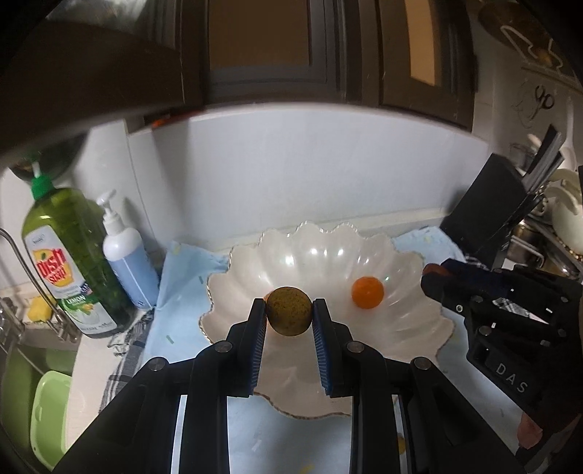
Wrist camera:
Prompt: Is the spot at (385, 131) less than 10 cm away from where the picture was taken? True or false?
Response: False

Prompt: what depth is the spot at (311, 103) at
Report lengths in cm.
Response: About 29.1 cm

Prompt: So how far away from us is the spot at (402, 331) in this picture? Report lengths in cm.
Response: About 23.7 cm

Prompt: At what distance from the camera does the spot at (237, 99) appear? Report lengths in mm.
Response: About 315 mm

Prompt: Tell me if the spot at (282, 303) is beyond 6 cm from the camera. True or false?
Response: True

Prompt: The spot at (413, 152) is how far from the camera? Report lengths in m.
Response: About 0.335 m

